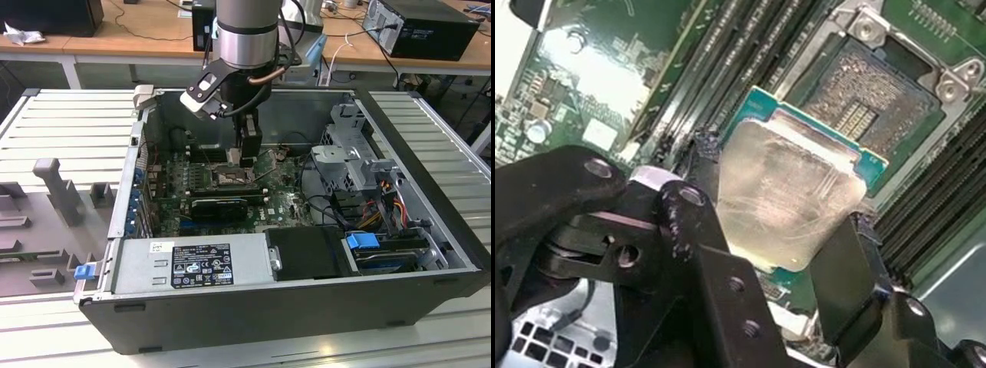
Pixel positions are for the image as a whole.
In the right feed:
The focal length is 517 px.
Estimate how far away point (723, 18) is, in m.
0.206
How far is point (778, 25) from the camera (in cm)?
21.0
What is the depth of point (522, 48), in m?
0.209
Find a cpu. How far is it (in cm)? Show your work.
Pixel: (787, 198)
Opposite edges: (720, 154), (838, 223)
Apparent size = √((838 − 720)² + (223 − 154)²) = 137 px
Physical size ≈ 4.0 cm
Depth = focal length × physical size ÷ apparent size = 517 × 4.0 ÷ 137 = 15.1 cm
